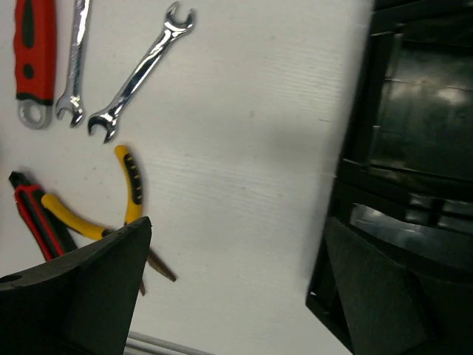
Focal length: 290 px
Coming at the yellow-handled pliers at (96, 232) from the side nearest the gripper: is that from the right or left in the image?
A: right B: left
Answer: A
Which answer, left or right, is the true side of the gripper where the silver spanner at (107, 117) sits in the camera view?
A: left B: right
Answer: A
